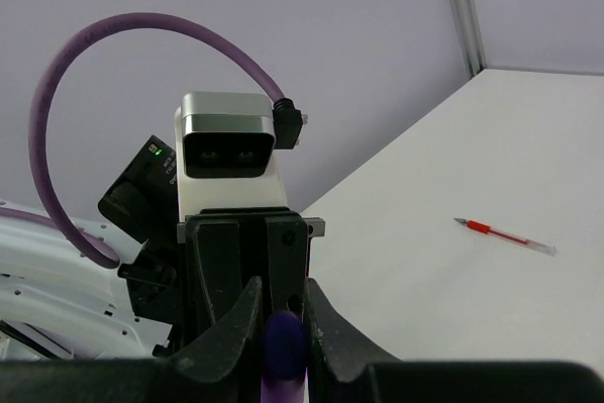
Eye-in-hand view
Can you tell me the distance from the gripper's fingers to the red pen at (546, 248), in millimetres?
433 millimeters

